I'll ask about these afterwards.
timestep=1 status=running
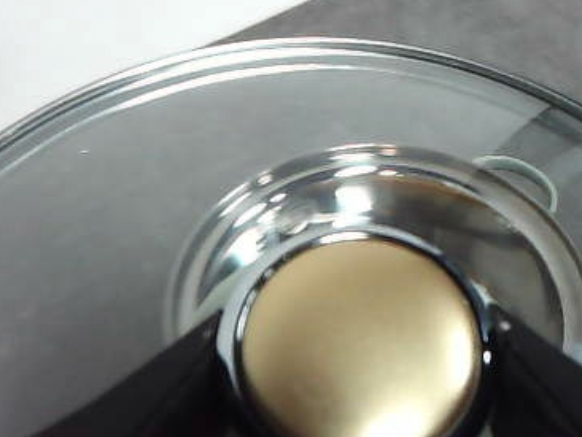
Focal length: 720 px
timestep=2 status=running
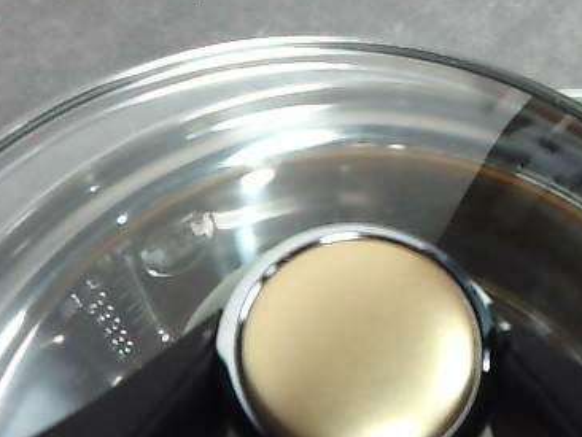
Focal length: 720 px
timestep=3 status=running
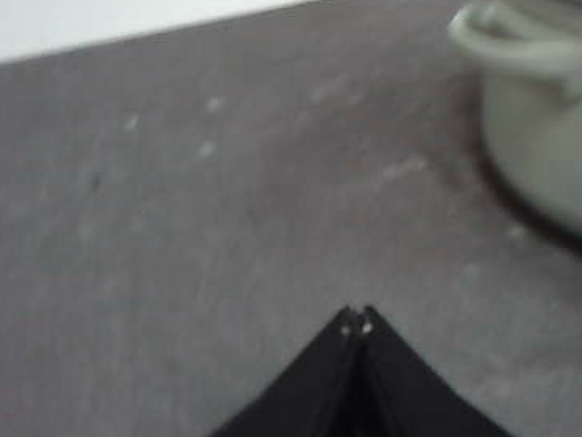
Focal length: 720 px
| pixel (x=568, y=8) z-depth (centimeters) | 29 |
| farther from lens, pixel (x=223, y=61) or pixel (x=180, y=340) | pixel (x=223, y=61) |
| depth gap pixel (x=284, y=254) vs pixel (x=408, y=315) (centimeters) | 5 |
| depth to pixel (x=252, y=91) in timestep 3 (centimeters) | 58 |
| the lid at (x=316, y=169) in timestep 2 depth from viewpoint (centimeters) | 20 |
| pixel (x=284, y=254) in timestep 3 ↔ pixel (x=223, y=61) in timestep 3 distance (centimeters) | 29 |
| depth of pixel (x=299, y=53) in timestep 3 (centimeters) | 63 |
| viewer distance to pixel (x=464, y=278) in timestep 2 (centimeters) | 11 |
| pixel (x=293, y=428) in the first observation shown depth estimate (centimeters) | 10 |
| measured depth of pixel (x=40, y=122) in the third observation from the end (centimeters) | 20 |
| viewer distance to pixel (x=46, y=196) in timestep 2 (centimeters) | 19 |
